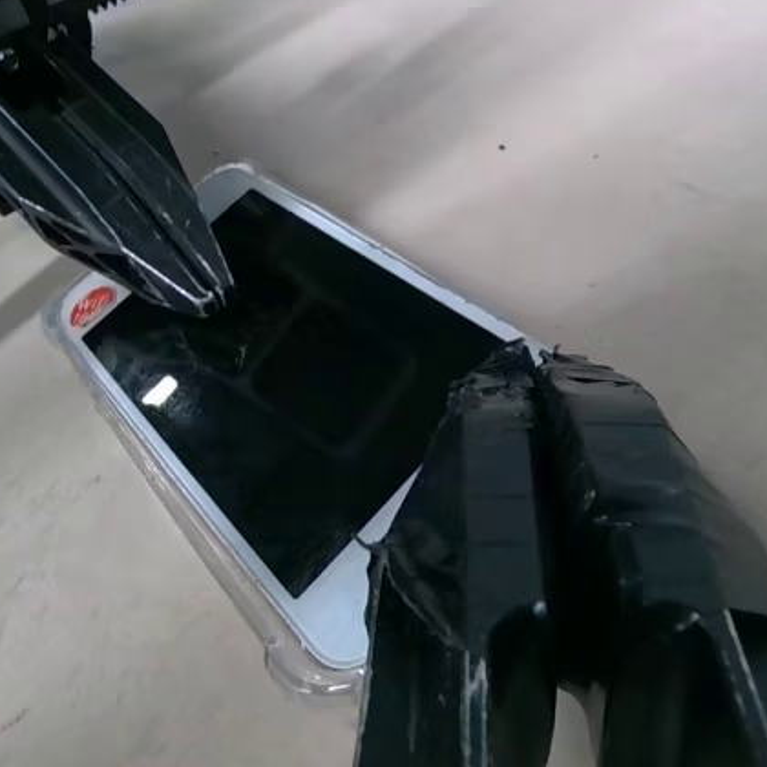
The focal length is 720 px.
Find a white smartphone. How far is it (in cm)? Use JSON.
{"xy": [278, 419], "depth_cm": 12.7}
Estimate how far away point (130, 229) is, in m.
0.13
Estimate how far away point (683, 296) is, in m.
0.13
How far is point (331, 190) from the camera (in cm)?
16.5
